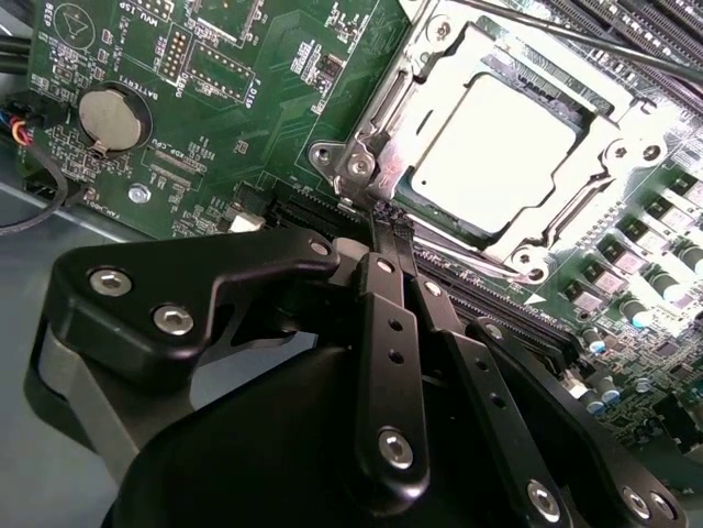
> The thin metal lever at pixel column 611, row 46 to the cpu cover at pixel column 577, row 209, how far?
About 5.1 cm
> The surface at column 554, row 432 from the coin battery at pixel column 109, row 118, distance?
About 15.5 cm
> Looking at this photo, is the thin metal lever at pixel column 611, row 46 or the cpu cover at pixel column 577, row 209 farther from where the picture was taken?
The cpu cover
